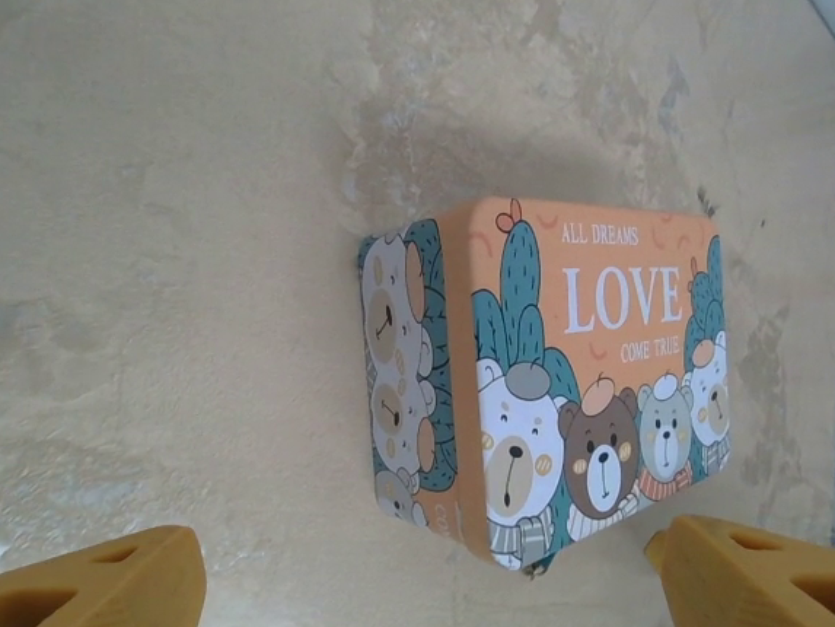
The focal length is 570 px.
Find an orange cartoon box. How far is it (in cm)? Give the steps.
Position in the image: (547, 337)
Opposite edges: (535, 201), (560, 549)
Size in the image = √((560 - 535)² + (549 - 201)²) = 349 px
Real size ≈ 12.7 cm
Depth = focal length · real size / size in the image = 570 · 12.7 / 349 = 20.7 cm
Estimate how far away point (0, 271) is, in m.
0.17
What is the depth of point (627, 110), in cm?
36.7
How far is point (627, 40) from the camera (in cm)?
36.9
